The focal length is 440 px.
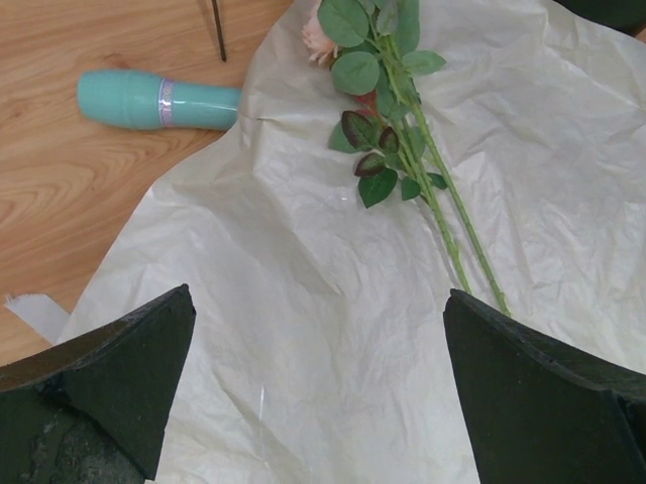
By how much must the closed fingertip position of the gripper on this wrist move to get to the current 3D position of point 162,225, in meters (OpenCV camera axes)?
(-0.105, -0.030, 0.139)

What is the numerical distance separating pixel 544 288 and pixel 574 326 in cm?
4.0

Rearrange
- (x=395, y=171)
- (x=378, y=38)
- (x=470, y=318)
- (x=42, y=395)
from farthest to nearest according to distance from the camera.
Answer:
(x=395, y=171), (x=378, y=38), (x=470, y=318), (x=42, y=395)

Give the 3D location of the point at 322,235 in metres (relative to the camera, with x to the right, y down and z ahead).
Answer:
(0.000, -0.005, 0.347)

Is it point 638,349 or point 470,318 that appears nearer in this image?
point 470,318

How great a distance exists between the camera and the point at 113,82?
1.058 feet

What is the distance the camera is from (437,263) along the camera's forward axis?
1.171 feet

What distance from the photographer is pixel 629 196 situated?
1.210 feet

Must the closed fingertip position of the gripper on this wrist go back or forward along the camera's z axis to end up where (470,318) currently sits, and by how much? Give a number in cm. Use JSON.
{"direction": "back", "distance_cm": 2.6}

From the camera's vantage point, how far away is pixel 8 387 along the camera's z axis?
0.218ft

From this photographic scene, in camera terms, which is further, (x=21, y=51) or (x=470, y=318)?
(x=21, y=51)

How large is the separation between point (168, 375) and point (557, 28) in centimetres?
42.0

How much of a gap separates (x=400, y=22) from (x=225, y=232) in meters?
0.204

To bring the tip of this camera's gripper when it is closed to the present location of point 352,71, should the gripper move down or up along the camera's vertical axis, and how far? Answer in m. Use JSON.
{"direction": "up", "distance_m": 0.144}

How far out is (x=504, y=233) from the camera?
0.366 m

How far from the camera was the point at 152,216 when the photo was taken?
284 mm

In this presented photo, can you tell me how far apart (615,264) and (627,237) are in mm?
25

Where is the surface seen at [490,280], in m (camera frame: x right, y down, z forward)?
(0.134, 0.031, 0.348)

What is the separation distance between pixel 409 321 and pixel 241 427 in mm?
150

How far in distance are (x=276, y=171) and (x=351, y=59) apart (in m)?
0.100

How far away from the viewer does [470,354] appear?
123 millimetres

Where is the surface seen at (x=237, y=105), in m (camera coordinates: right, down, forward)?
(-0.065, -0.104, 0.334)

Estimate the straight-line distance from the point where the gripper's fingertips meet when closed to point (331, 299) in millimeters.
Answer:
193

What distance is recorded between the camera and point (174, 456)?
0.996 ft

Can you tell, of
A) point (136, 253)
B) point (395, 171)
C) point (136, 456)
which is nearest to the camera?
point (136, 456)

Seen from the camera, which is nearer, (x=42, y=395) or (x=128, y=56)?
(x=42, y=395)

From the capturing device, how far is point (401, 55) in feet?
1.069
